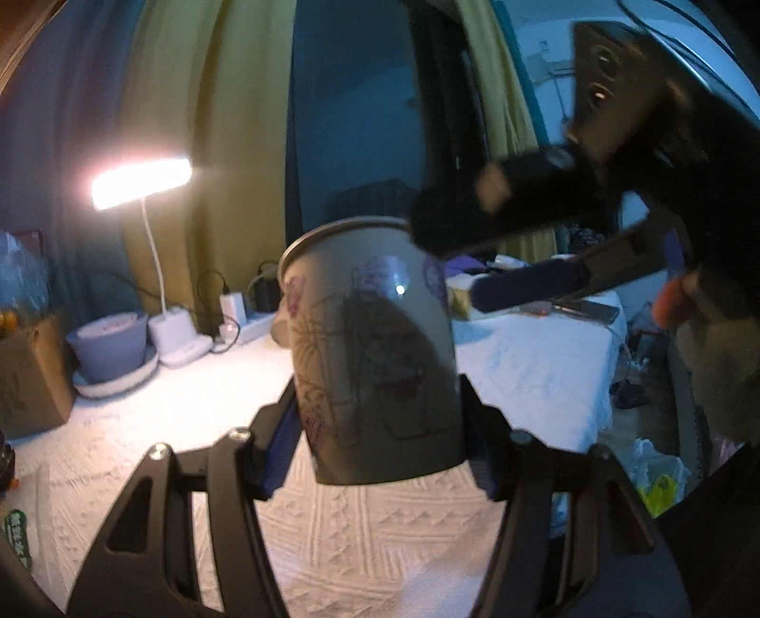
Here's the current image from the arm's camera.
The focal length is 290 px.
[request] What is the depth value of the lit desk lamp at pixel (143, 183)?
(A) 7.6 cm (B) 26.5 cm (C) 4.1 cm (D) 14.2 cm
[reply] B
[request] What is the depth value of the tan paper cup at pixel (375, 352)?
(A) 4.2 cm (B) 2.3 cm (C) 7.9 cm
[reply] C
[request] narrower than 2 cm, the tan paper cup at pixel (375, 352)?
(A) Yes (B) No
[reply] B
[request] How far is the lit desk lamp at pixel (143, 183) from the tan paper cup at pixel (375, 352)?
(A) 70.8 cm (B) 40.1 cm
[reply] B
